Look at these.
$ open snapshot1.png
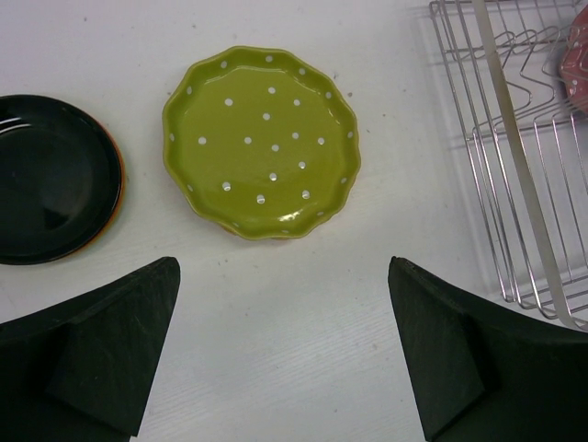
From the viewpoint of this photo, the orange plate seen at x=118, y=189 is 31.8cm away.
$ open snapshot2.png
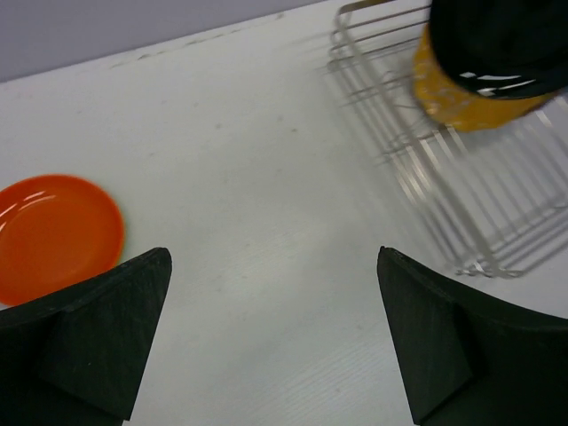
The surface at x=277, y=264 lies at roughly 43.4cm from the camera.
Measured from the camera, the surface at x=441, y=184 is 52.0cm away.
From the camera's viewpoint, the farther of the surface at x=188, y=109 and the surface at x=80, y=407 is the surface at x=188, y=109.
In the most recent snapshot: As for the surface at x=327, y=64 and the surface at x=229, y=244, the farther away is the surface at x=327, y=64.
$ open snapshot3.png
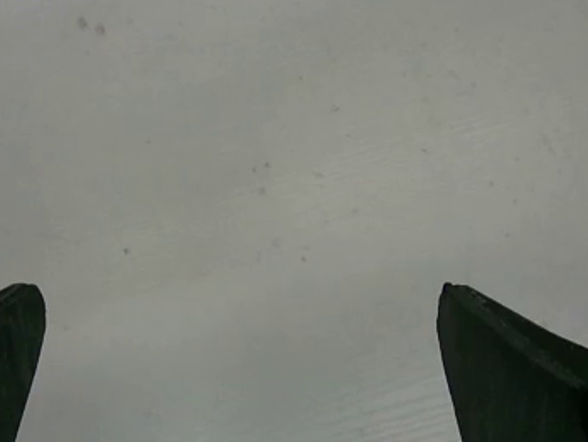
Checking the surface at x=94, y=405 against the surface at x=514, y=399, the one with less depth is the surface at x=514, y=399.
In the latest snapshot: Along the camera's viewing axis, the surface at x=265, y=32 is 38.7cm out.
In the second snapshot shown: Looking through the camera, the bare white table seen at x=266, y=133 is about 48.8cm away.
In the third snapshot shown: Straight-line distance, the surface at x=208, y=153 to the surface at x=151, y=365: 12.5cm.
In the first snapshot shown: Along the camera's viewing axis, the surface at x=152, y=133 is 35.4cm out.
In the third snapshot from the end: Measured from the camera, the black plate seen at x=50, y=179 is 31.6cm away.
